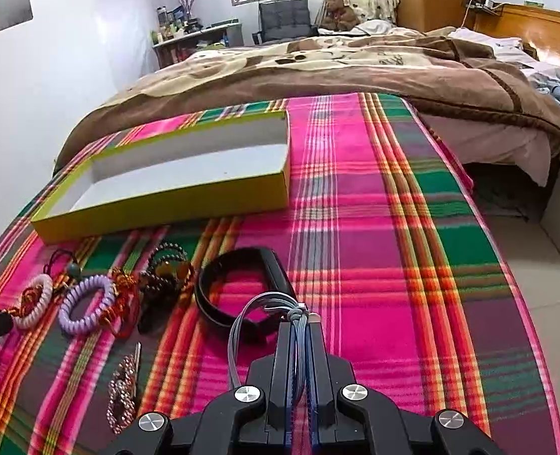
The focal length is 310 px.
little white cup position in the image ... No little white cup in this image.
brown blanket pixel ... column 348, row 73
